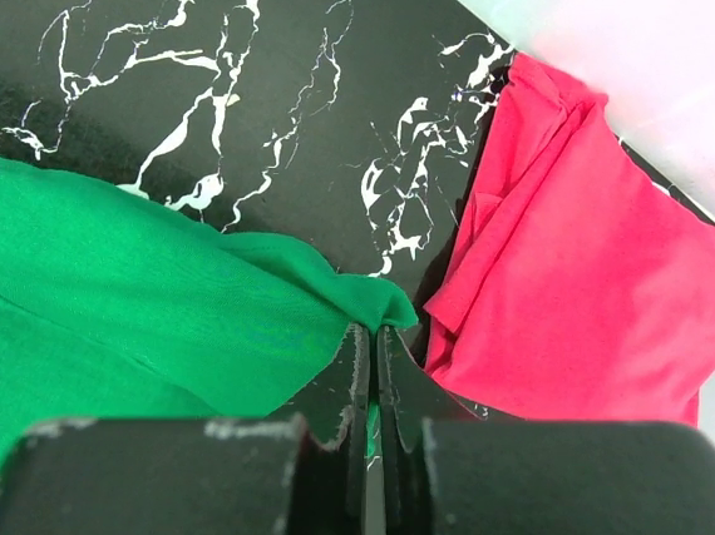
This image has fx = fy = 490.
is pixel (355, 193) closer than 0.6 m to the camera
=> Yes.
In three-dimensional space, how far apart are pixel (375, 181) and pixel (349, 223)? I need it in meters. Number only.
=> 0.030
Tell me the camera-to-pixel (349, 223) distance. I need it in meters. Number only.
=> 0.272
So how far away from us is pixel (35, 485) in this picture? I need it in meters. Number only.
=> 0.032
